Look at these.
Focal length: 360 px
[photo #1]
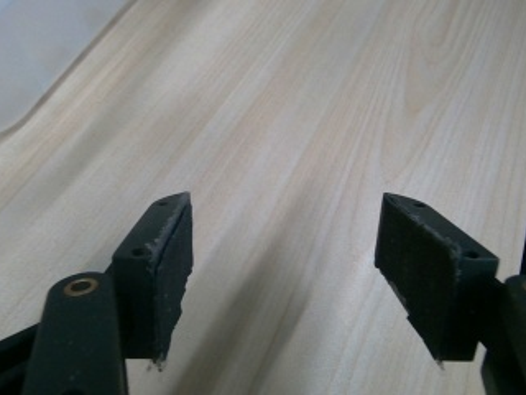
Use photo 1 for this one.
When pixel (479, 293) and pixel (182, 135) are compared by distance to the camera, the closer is pixel (479, 293).
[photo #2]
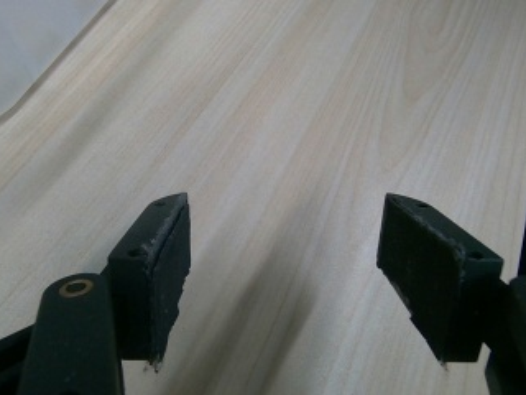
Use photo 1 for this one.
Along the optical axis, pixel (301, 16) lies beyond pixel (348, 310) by 0.05 m.
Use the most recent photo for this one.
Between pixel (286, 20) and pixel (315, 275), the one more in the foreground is pixel (315, 275).
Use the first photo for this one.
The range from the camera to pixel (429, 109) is 0.18 m.
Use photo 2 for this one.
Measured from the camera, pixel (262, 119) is 0.15 m away.
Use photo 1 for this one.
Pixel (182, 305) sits 0.12 m from the camera.
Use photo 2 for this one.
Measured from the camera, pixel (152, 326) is 0.07 m away.
